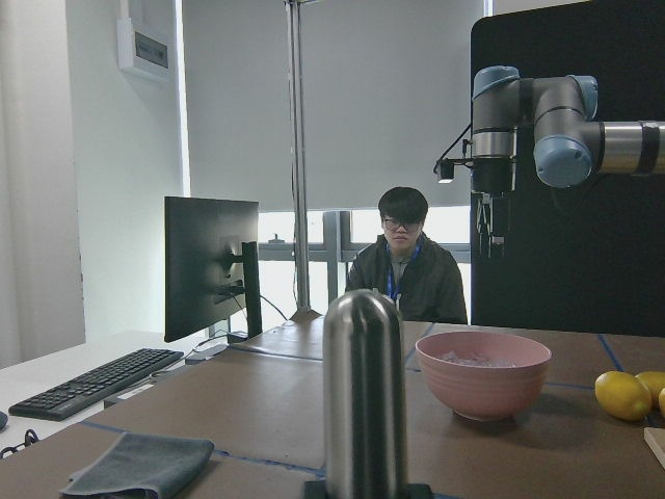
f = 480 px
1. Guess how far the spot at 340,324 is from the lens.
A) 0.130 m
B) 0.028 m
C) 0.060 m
A
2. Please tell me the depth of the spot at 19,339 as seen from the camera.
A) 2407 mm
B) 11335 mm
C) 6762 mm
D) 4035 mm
A
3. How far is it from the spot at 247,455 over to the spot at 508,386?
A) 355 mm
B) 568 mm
A
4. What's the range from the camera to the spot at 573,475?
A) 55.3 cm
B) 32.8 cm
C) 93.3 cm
A
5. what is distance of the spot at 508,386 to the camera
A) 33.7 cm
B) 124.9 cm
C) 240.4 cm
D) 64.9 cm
D
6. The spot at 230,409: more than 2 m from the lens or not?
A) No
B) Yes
A
